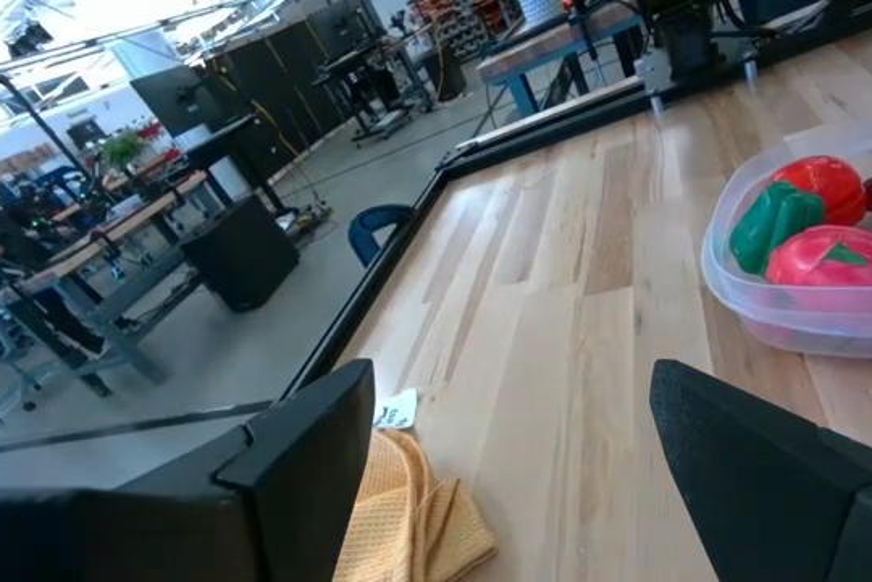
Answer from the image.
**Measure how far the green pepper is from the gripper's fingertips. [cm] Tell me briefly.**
Around 23.9 cm, I'd say.

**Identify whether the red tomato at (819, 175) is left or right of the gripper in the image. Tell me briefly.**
Right, as far as I can tell.

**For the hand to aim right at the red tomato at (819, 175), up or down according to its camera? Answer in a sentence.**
Nudge it up.

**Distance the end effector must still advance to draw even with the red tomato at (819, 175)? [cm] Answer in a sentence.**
It's 20.3 cm.

